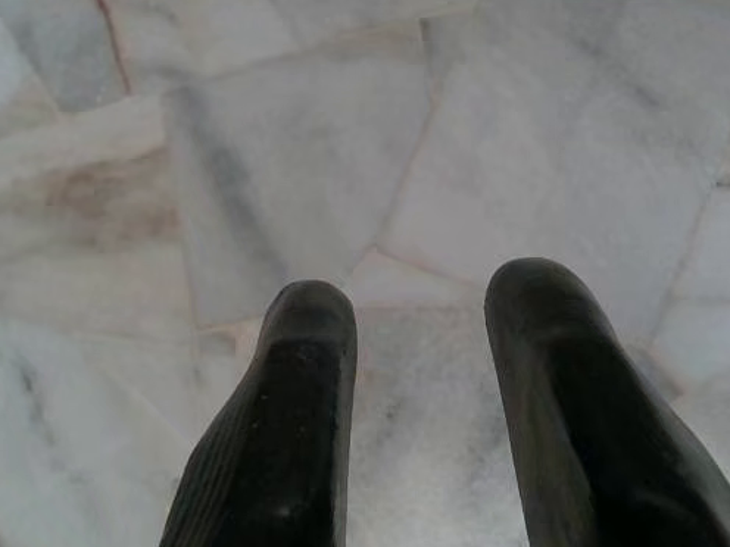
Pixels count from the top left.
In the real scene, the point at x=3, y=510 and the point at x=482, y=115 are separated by 31 in, point to point.
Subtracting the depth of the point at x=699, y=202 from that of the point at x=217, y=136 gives 5 in.
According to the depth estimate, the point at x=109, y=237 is 30 in from the camera.
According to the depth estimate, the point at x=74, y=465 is 30 in from the camera.
